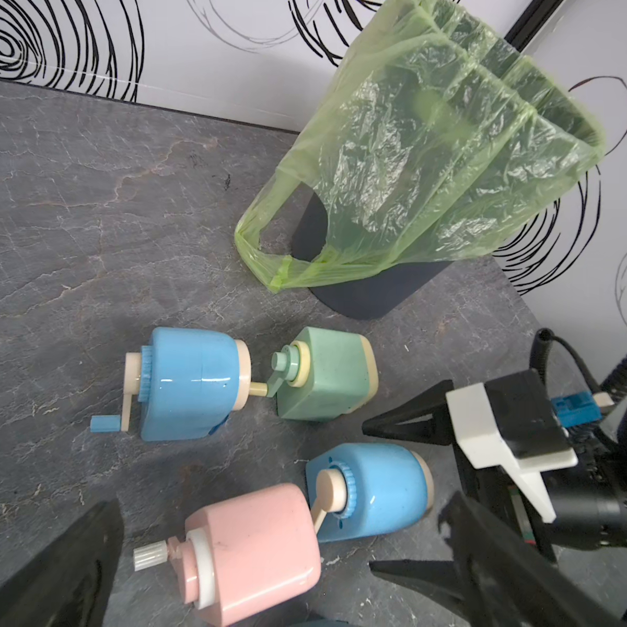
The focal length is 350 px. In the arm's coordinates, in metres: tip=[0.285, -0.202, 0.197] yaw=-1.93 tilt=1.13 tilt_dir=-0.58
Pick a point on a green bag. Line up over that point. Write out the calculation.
Green bag: at (443, 142)
Where the gripper would land: (186, 547)
Gap right in the picture ≈ 0.108 m
Gap up in the picture ≈ 0.214 m
Picture right, in the arm's axes = (cos(yaw), sin(yaw)) = (cos(-1.93), sin(-1.93)) = (-0.352, -0.936)
Picture up, in the arm's axes = (-sin(yaw), cos(yaw)) = (0.936, -0.352)
Move = gap right * picture right + gap up * picture up = 0.108 * (-0.352, -0.936) + 0.214 * (0.936, -0.352) = (0.162, -0.176) m
Target = tip + move = (0.285, -0.202) + (0.162, -0.176) = (0.447, -0.378) m
Length of the move = sqrt(0.162^2 + (-0.176)^2) = 0.239 m
Lined up already (within 0.02 m)? 0.239 >= 0.02, so no
